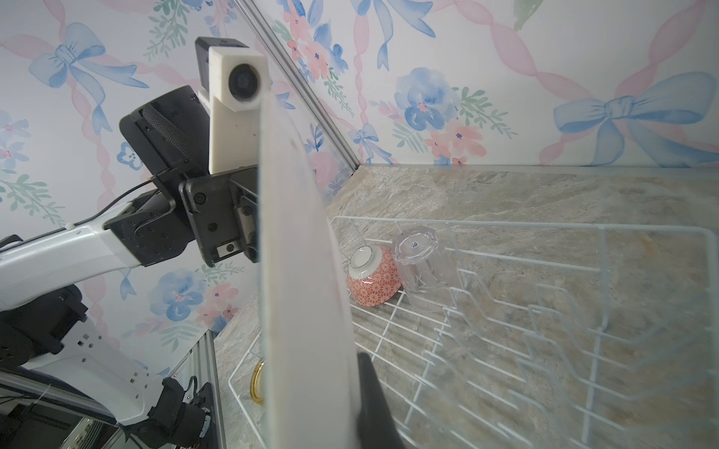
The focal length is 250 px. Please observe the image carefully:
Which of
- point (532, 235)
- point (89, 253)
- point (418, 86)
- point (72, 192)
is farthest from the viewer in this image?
point (72, 192)

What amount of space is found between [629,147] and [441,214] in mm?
268

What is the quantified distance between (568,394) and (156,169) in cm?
44.9

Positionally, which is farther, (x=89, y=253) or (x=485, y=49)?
(x=485, y=49)

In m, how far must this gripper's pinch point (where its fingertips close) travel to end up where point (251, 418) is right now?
0.504

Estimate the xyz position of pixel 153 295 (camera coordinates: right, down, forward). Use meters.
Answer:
(-0.524, 0.187, 0.709)

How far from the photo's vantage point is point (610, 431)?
22.3 cm

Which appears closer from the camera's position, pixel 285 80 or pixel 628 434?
pixel 628 434

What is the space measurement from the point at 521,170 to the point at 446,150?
176 mm

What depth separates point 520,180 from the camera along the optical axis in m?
0.444

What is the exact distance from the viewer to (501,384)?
28.7 centimetres

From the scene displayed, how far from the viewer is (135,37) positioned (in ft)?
1.933

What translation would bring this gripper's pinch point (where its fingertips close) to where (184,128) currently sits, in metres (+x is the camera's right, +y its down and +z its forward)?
(-0.137, -0.130, 0.130)

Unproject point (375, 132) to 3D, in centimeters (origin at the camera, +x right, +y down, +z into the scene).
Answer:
(10.2, -25.3, 73.9)

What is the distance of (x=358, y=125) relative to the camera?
77.3 centimetres

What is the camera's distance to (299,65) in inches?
29.71

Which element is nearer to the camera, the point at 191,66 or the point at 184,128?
the point at 184,128

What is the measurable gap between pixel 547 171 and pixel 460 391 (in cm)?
35.9

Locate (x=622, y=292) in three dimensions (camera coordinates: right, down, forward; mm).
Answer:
(308, 69, 274)

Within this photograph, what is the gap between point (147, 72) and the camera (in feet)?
2.007

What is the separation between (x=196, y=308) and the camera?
0.774 metres

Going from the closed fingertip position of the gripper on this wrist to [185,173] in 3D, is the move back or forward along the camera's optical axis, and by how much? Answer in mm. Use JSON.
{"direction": "forward", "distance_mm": 139}

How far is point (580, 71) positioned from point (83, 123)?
930 mm

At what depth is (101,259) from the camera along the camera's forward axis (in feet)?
0.891

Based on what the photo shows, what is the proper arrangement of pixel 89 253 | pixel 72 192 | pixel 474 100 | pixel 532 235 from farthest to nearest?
pixel 72 192, pixel 474 100, pixel 532 235, pixel 89 253

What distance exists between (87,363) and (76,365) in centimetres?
1.1

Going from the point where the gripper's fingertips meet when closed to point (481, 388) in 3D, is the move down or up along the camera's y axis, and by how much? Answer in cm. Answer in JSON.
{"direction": "down", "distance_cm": 12.8}
